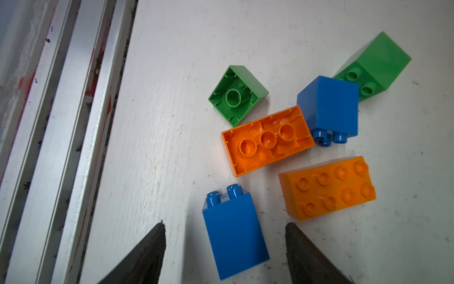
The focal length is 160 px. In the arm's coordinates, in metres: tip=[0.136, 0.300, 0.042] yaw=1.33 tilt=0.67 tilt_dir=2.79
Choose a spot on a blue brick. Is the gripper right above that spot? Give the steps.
Blue brick: at (233, 233)
Going straight down, the gripper lands at: (224, 228)
Error right in the image ≈ 0.006 m
Error up in the image ≈ -0.003 m
Image right, in the arm's axes = (cos(yaw), sin(yaw)) = (cos(1.33), sin(1.33)) = (0.238, 0.971)
Image up, in the arm's axes = (-sin(yaw), cos(yaw)) = (-0.971, 0.238)
Move = error right × image right + error up × image up = 0.006 × (0.238, 0.971) + (-0.003) × (-0.971, 0.238) = (0.004, 0.005) m
Target = tip + move = (0.136, 0.300) + (0.004, 0.005) = (0.140, 0.305) m
Length of the move = √(0.004² + 0.005²) = 0.006 m
Lined up (within 0.02 m)? 0.006 < 0.02, so yes
